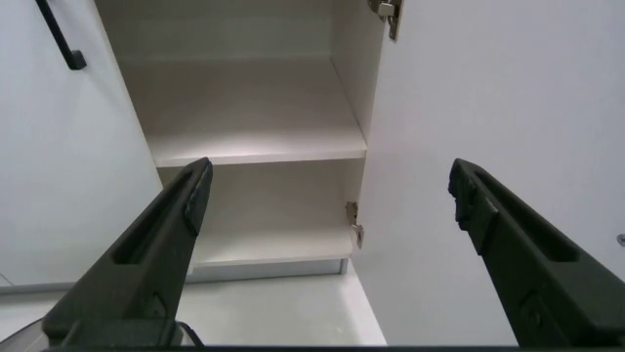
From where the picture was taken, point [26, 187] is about 54.2 cm away.
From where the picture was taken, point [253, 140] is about 57.3 cm away.
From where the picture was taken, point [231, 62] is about 82.0 cm away.
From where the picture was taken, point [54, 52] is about 40.3 cm away.
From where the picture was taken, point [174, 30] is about 79.6 cm away.
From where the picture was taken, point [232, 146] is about 56.1 cm away.
